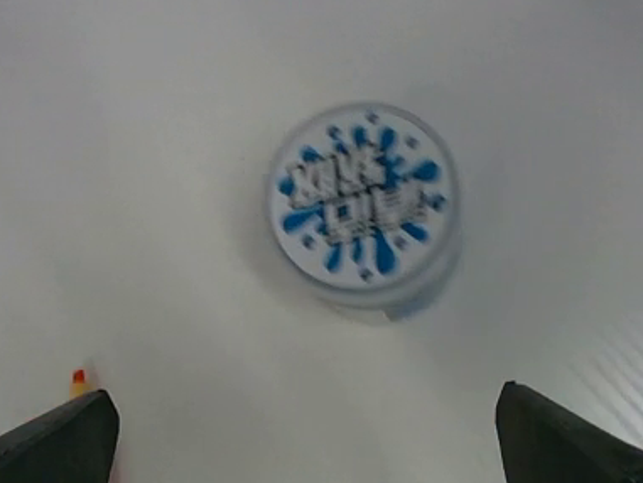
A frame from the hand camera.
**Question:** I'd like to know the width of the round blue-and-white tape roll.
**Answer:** 6 cm.

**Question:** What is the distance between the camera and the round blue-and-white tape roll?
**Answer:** 21 cm.

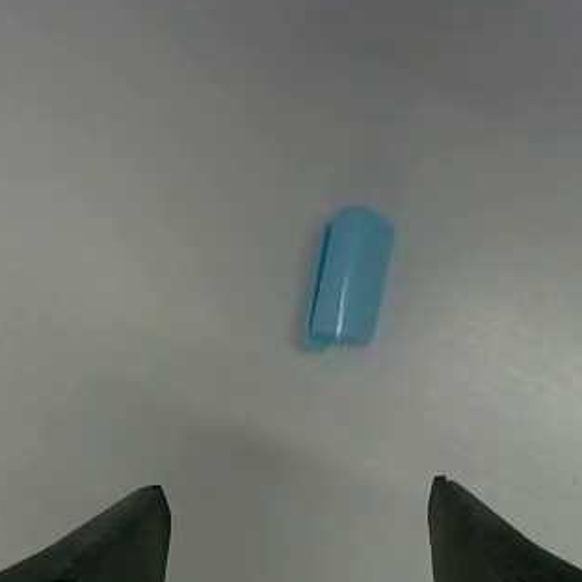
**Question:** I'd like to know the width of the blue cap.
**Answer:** 2 cm.

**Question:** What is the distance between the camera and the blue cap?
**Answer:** 22 cm.

